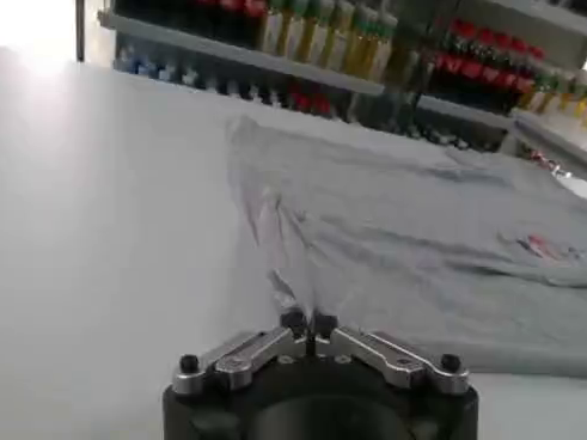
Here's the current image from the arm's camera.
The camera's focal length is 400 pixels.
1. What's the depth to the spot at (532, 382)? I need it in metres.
Approx. 0.244 m.
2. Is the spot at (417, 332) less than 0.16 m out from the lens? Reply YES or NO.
NO.
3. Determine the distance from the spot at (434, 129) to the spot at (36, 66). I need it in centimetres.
Approx. 138.6 cm.
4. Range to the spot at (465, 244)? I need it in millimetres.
Approx. 353 mm.
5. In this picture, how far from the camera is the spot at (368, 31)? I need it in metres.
Approx. 1.243 m.
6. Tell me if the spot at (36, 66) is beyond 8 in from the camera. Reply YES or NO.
YES.
